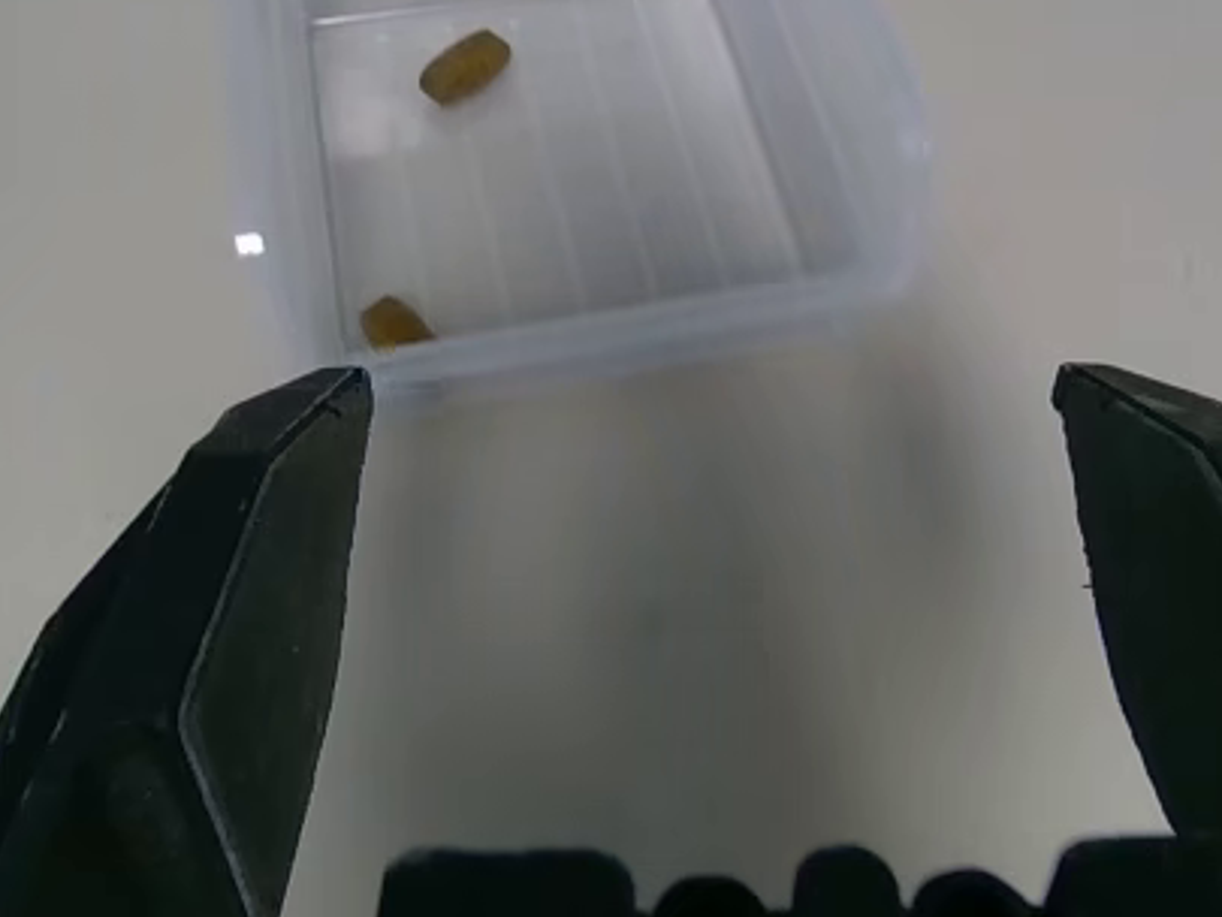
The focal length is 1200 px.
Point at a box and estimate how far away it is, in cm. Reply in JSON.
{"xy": [864, 70], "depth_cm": 21.4}
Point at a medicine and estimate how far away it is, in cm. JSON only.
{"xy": [463, 67], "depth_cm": 21.1}
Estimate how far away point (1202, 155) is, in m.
0.223
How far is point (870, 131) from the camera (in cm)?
20.8
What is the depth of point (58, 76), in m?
0.217
